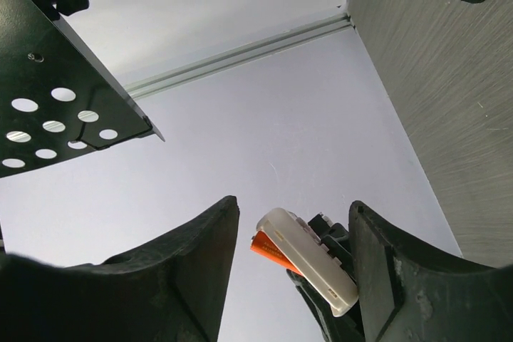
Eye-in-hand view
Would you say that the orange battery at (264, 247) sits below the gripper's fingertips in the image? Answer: Yes.
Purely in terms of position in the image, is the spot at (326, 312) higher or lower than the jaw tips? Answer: In the image, the spot at (326, 312) appears lower than the jaw tips.
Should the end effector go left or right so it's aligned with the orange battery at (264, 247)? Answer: In this image, the orange battery at (264, 247) sits on the gripper's left.
